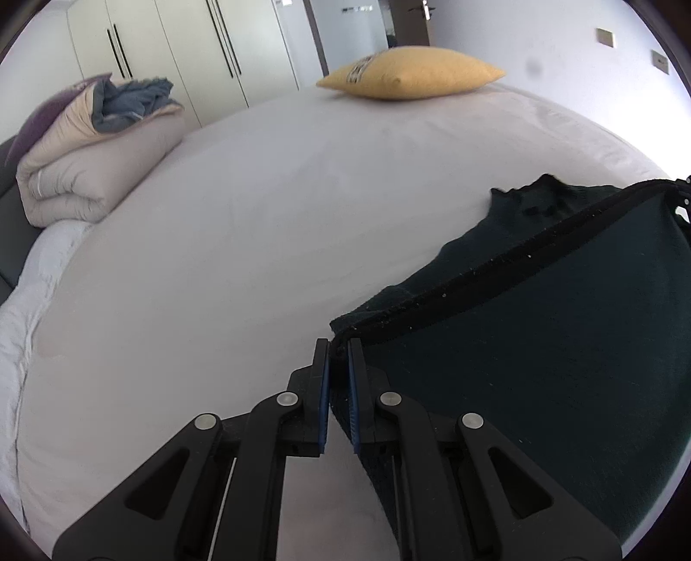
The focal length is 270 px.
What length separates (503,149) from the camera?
1.265ft

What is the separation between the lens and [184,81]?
1.19 meters

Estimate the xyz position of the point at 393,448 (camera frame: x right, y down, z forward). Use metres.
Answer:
(0.015, 0.048, 0.067)

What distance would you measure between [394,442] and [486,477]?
1.14 inches

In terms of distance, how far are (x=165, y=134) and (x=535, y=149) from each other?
3.763 feet

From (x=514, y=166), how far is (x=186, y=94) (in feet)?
6.42

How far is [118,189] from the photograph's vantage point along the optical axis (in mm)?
576

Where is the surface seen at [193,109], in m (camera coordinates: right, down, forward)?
(-1.016, -1.208, 1.360)

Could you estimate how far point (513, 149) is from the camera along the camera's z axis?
0.38 m

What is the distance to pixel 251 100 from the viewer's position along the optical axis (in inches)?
58.83

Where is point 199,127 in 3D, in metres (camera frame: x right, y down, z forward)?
(-0.993, -1.109, 1.464)

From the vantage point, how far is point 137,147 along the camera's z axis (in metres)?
0.61

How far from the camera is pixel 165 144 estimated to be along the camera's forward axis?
2.468ft

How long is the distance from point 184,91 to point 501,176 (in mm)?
1955

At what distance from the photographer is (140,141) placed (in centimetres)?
61.9

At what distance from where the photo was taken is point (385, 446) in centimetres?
6.7
